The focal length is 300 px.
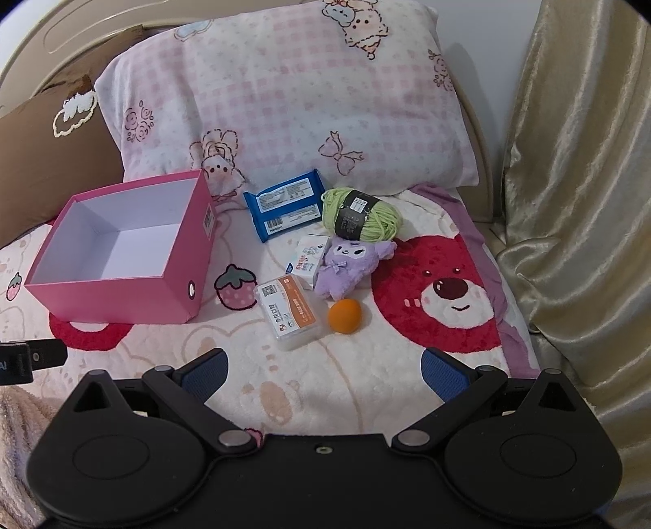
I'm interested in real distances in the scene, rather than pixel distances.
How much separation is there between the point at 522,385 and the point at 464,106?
0.769 metres

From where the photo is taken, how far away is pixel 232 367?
13.69 inches

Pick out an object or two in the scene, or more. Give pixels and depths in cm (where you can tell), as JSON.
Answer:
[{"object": "bear-and-strawberry blanket", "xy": [366, 366], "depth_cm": 34.5}, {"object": "purple plush toy", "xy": [348, 265], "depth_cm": 39.2}, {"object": "orange label", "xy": [291, 313], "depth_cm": 35.9}, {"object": "green yarn ball", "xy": [362, 214], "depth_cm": 41.4}, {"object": "blue wipes pack", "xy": [287, 206], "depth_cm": 46.8}, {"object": "gold curtain", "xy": [578, 183]}]

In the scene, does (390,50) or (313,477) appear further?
(390,50)

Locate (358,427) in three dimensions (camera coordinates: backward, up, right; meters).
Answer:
(-0.303, -0.159, 0.038)

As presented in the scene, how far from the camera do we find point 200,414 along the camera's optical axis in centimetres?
6.4

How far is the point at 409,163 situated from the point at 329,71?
0.207 meters

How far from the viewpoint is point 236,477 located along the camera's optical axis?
0.046 metres

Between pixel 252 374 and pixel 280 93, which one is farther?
pixel 280 93

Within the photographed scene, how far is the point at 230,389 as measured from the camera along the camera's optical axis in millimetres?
330

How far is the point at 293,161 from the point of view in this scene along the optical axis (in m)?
0.468

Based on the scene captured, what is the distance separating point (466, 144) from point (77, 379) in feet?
2.495

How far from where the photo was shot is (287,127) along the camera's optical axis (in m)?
0.449

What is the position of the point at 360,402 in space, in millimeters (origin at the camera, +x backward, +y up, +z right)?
(-320, -136, 41)

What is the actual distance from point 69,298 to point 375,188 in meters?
0.523

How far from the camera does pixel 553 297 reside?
55.1 cm

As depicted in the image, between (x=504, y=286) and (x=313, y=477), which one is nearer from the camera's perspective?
(x=313, y=477)

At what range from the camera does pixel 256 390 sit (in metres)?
0.330
